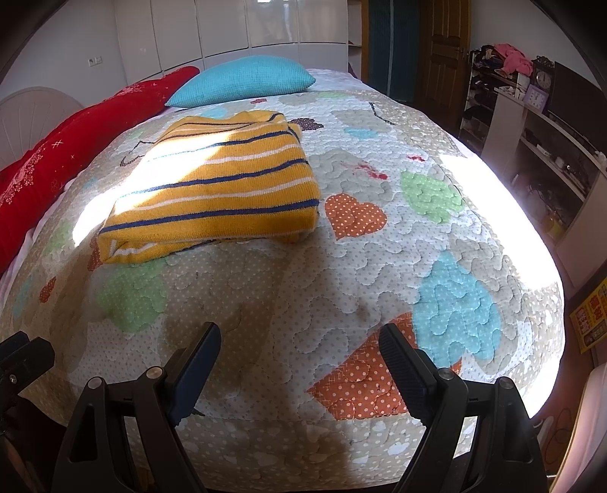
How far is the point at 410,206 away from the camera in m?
0.211

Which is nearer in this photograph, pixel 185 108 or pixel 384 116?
pixel 384 116

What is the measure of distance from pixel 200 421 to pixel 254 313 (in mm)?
85

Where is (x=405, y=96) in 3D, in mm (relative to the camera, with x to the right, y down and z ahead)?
(1454, -2258, 2368)

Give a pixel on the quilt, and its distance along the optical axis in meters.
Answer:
[341, 273], 0.168 meters

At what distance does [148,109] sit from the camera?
2.011 feet

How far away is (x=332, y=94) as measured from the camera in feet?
1.553

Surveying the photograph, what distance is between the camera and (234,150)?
0.623 ft

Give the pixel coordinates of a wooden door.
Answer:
(444, 41)

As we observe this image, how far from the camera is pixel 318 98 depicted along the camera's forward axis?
0.454 meters

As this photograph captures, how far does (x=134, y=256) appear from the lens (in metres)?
0.172

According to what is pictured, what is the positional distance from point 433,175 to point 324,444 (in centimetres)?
30.4

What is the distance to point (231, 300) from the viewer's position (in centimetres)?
15.9

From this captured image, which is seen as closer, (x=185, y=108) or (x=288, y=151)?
(x=288, y=151)

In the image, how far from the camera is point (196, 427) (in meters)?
0.112

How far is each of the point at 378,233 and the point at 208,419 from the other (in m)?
0.193

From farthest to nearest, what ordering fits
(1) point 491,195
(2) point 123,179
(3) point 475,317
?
(2) point 123,179, (1) point 491,195, (3) point 475,317

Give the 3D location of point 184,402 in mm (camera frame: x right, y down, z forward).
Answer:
(-42, 52, 66)

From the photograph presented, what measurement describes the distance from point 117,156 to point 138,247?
0.473 m
